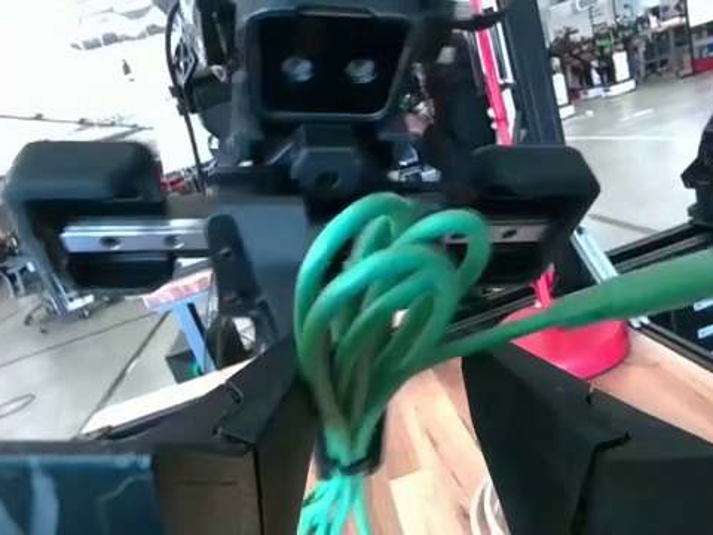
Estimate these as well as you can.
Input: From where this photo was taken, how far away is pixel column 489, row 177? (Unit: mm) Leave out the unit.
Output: 160
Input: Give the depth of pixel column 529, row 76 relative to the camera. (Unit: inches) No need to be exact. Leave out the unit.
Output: 22
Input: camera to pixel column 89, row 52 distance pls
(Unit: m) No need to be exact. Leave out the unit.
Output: 3.37
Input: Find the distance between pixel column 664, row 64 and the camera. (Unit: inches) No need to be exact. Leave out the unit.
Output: 159
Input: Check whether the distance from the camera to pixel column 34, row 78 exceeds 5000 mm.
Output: No
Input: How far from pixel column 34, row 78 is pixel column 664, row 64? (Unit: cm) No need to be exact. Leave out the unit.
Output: 494
